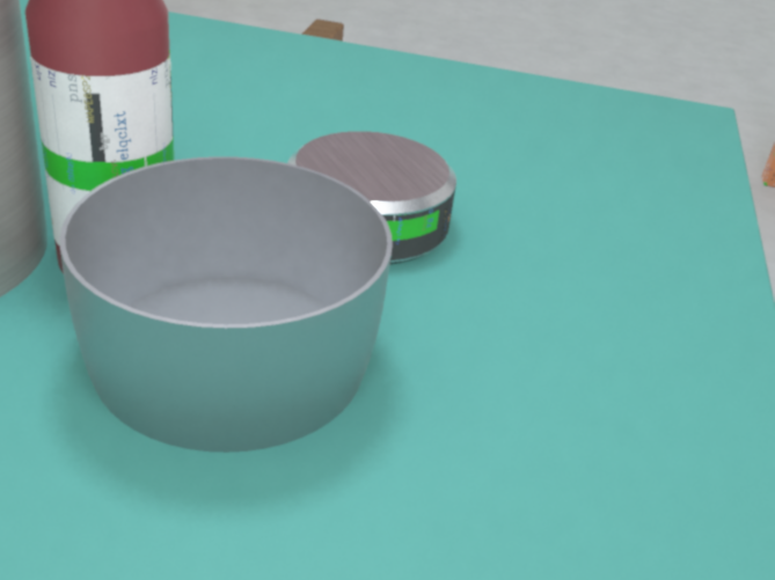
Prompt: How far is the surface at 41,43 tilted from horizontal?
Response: 90 degrees

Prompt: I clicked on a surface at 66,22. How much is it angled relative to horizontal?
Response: 66 degrees

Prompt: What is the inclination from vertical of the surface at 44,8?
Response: 24 degrees

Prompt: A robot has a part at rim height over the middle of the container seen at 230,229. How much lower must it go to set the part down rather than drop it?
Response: 5.8 cm

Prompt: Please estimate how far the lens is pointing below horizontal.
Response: 34 degrees

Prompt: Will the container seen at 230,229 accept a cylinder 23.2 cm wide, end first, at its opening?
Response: no

